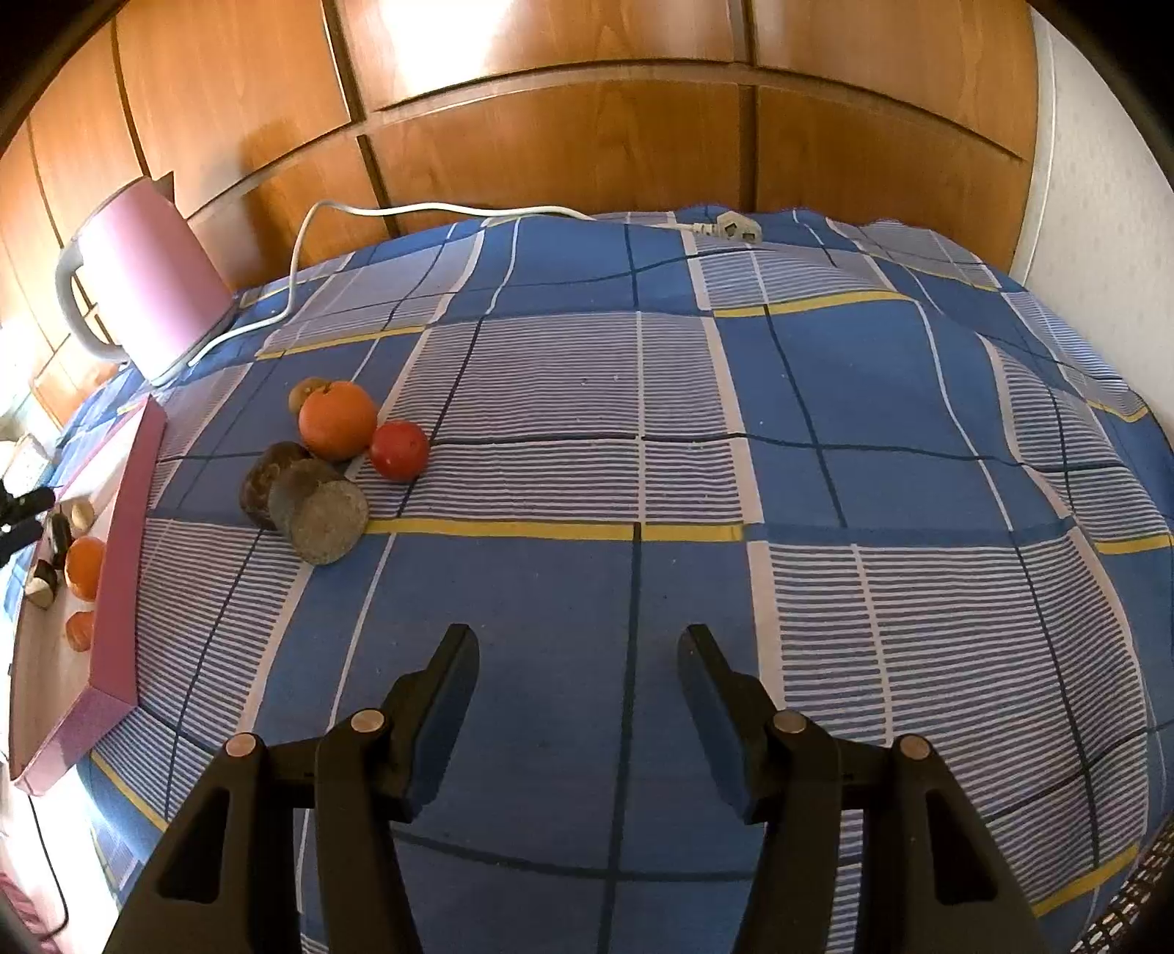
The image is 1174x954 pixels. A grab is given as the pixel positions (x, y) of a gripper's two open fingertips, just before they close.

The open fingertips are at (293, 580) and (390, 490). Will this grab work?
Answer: Yes

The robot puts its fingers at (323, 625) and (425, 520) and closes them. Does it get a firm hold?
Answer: No

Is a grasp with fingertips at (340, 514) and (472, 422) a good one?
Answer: No

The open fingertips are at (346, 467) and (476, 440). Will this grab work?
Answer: No

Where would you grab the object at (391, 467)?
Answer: [[401, 514], [422, 420]]

